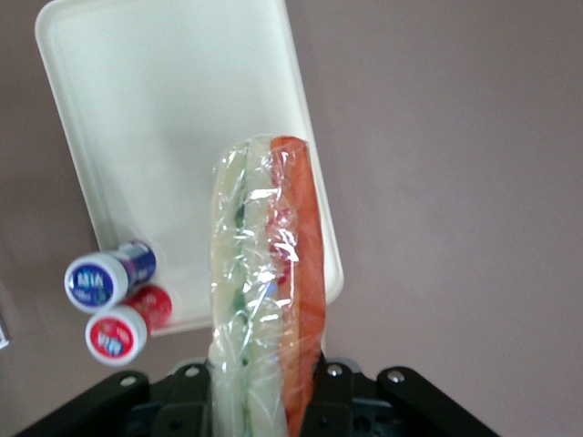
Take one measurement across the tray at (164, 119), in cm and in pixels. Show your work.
Real size ≈ 27.1 cm
Edge pixels: (77, 176), (311, 126)
Size in pixels = √((311 - 77)² + (176 - 126)²) = 239 px
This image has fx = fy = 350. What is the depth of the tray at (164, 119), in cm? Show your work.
Distance from the camera = focal length × real size / size in pixels = 350 × 27.1 / 239 = 39.7 cm
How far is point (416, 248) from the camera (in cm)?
38.3
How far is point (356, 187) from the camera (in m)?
0.379
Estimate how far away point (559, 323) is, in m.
0.382
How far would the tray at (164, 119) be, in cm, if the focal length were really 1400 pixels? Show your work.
Distance from the camera = focal length × real size / size in pixels = 1400 × 27.1 / 239 = 158.7 cm
